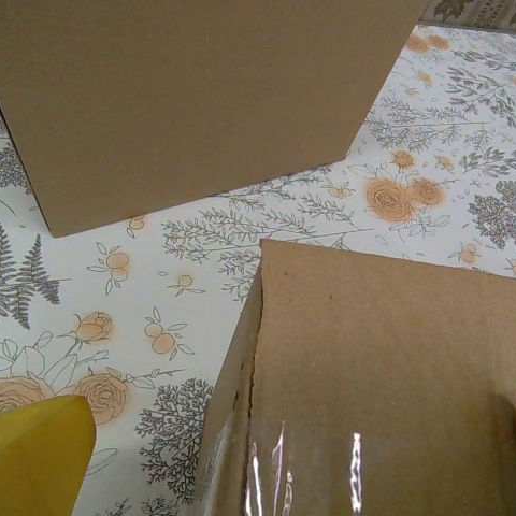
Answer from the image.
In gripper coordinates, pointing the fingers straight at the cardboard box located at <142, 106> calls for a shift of 7.6 centimetres to the left and 5.0 centimetres up.
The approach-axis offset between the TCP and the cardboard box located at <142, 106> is 14.7 centimetres.
